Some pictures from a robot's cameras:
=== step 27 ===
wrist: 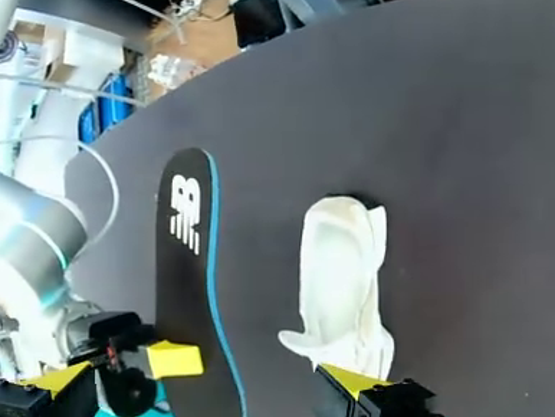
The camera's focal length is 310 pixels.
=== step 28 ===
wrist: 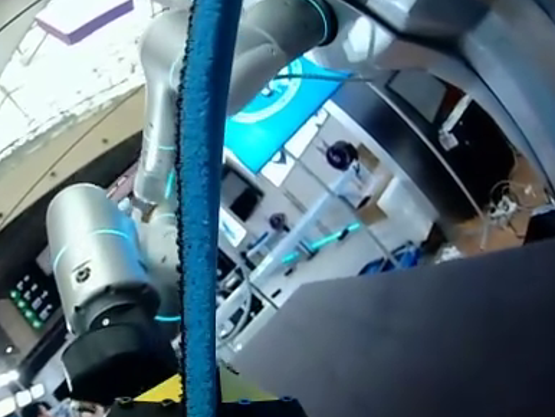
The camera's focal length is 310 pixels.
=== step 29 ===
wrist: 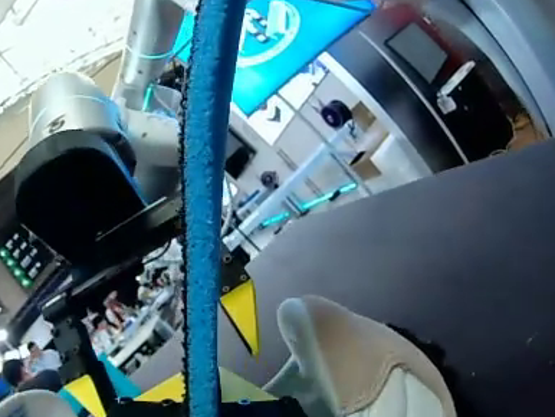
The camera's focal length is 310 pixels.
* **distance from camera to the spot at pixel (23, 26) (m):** 2.98
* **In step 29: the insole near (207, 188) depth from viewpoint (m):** 0.05
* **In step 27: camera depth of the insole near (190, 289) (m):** 0.20
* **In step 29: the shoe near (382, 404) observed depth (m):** 0.07
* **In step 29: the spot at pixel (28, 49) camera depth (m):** 3.28
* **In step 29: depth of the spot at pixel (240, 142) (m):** 5.54
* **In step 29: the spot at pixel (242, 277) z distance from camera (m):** 0.16
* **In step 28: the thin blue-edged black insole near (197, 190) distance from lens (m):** 0.05
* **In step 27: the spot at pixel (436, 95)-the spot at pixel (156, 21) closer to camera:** spot at pixel (436, 95)
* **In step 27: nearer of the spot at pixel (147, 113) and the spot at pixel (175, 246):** spot at pixel (175, 246)
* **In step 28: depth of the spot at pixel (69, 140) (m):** 4.53
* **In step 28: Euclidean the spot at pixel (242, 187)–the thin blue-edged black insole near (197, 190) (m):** 5.62
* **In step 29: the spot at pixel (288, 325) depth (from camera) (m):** 0.10
